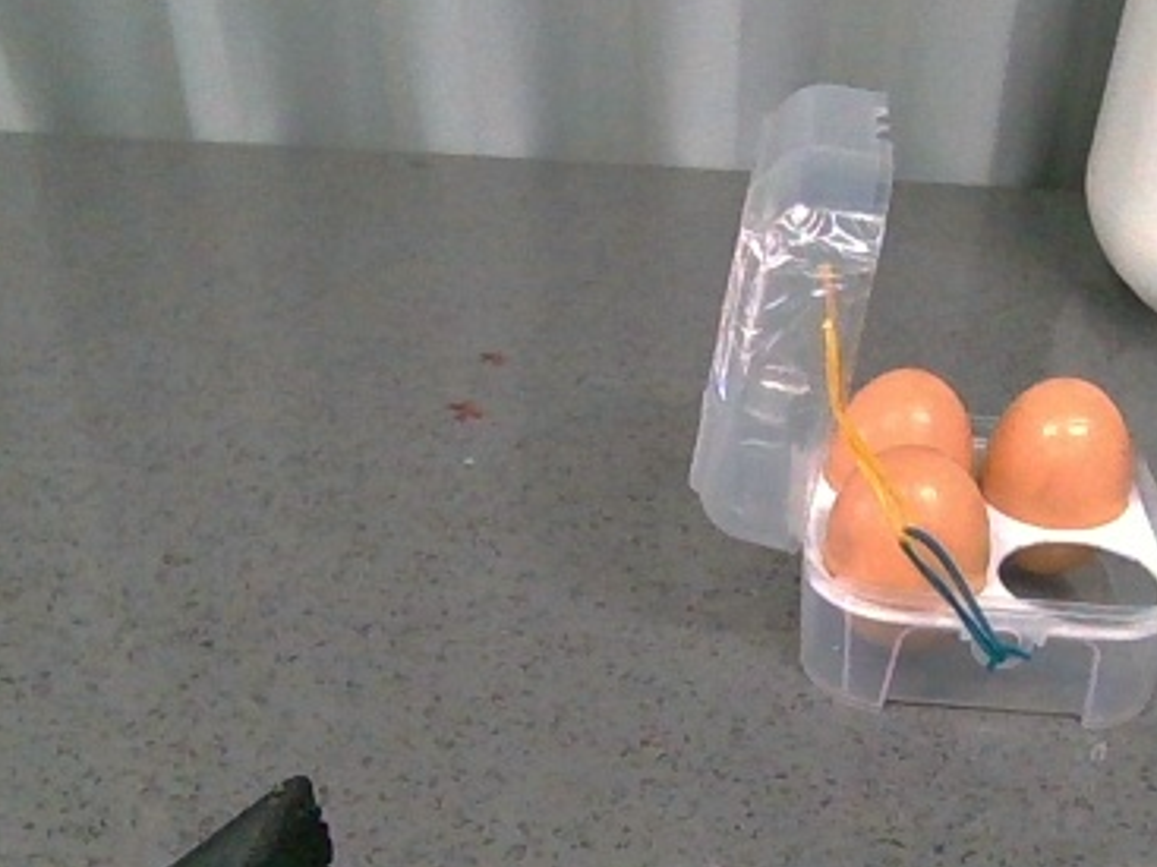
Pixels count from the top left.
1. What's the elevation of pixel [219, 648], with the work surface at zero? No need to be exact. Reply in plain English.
Its height is 0 cm.
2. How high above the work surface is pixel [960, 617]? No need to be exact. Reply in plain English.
It's 3 cm up.
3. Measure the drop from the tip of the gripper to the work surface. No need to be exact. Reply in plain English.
The drop is 13 cm.
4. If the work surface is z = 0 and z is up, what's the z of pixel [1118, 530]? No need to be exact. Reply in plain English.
Its height is 3 cm.
